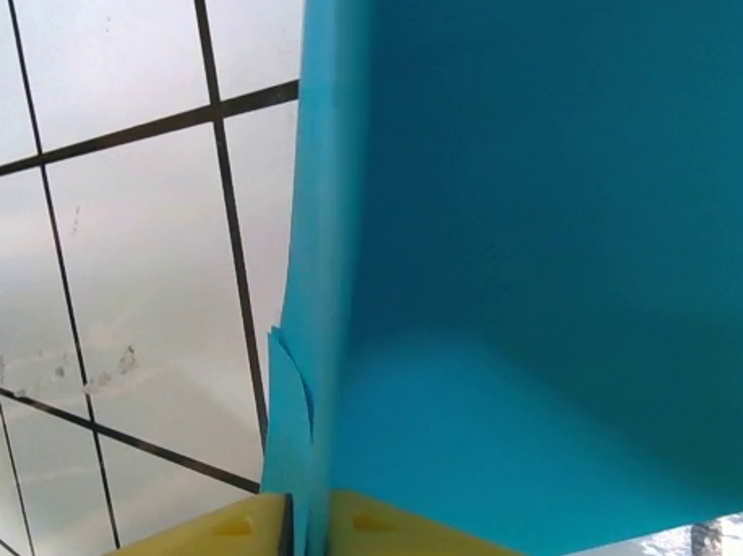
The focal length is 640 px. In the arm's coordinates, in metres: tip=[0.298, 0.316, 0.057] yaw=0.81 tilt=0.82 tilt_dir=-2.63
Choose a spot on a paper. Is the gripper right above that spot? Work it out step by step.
Paper: pixel (549, 216)
Where the gripper would land: (445, 437)
Error right in the picture ≈ 0.015 m
Error up in the picture ≈ 0.042 m
Picture right, in the arm's axes = (cos(yaw), sin(yaw)) = (cos(0.81), sin(0.81)) = (0.689, 0.724)
Picture up, in the arm's axes = (-sin(yaw), cos(yaw)) = (-0.724, 0.689)
Move = error right · picture right + error up · picture up = 0.015 · (0.689, 0.724) + 0.042 · (-0.724, 0.689) = (-0.020, 0.040) m
Target = tip + move = (0.298, 0.316) + (-0.020, 0.040) = (0.278, 0.356) m
Distance to move = √((-0.020)² + 0.040²) = 0.045 m
Lined up (within 0.02 m)? 0.045 ≥ 0.02, so no
